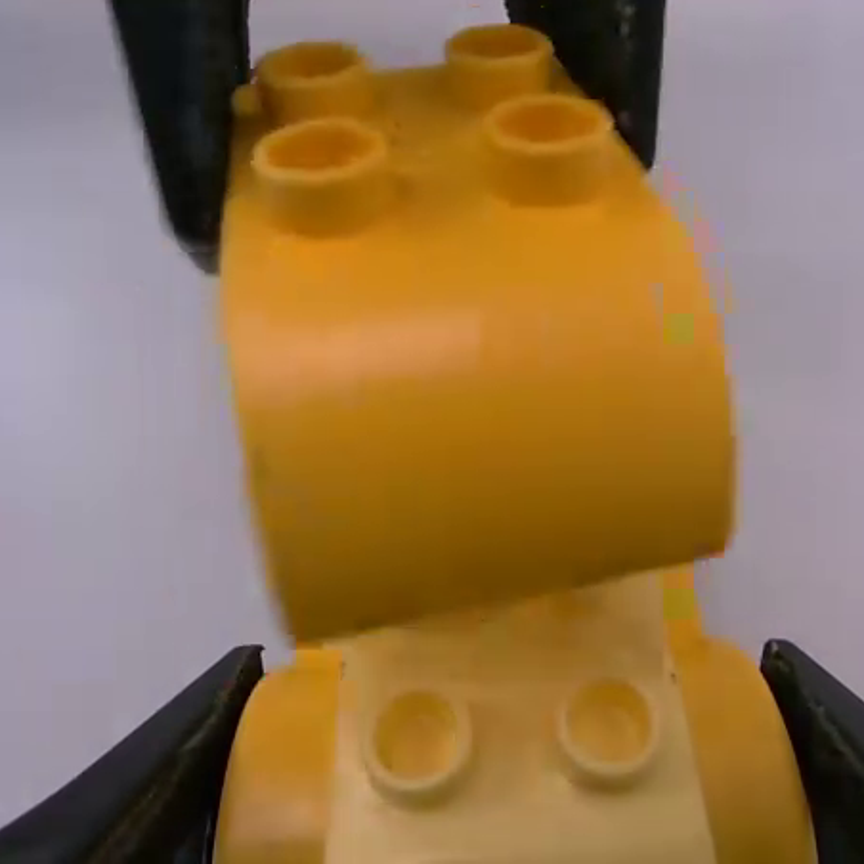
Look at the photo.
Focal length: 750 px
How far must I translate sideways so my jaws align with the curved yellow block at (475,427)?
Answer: Probably 3 millimetres left.
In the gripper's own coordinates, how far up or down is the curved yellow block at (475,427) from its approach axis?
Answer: About 49 millimetres up.
